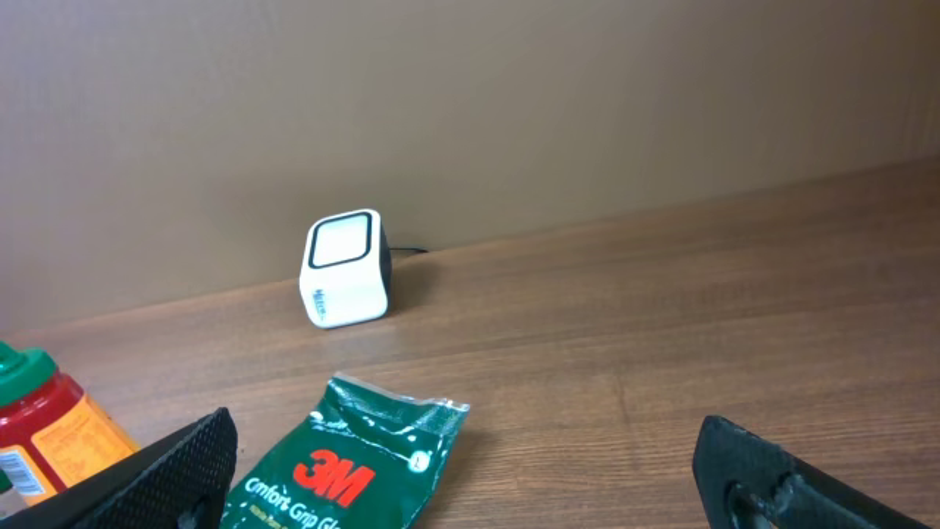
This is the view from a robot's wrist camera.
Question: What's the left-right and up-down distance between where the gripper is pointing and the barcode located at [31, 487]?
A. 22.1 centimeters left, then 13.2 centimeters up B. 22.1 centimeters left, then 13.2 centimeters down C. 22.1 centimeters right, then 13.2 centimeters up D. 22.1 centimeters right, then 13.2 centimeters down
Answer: B

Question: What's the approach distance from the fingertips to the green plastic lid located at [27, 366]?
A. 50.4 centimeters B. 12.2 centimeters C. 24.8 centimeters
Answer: B

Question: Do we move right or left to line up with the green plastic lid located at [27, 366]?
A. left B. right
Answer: A

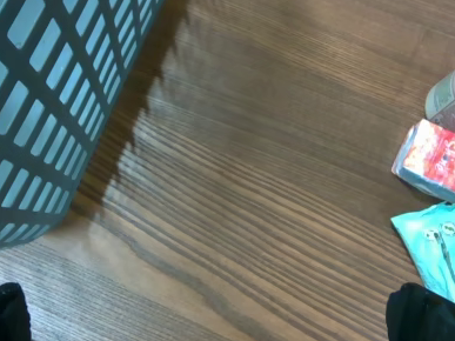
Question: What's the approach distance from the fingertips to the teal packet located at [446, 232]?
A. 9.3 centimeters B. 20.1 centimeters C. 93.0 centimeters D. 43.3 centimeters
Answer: B

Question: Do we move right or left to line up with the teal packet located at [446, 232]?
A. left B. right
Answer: B

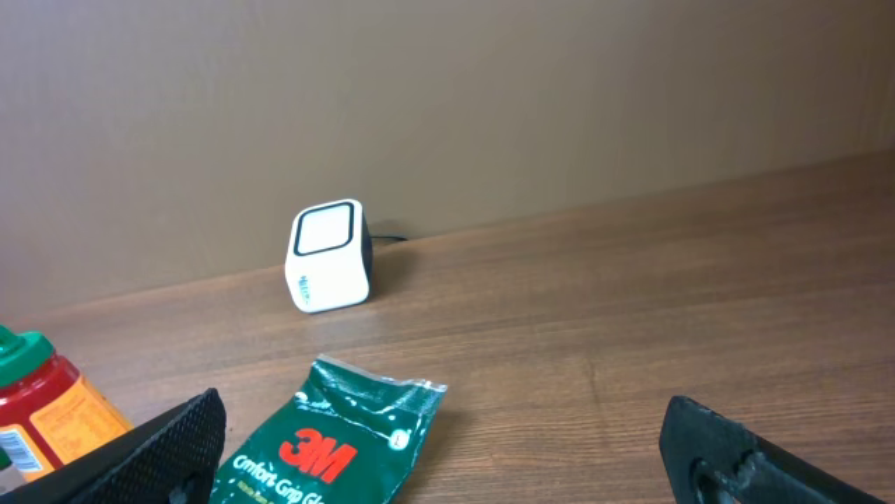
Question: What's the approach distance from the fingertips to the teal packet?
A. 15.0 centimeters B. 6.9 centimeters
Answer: A

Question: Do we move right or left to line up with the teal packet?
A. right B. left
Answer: B

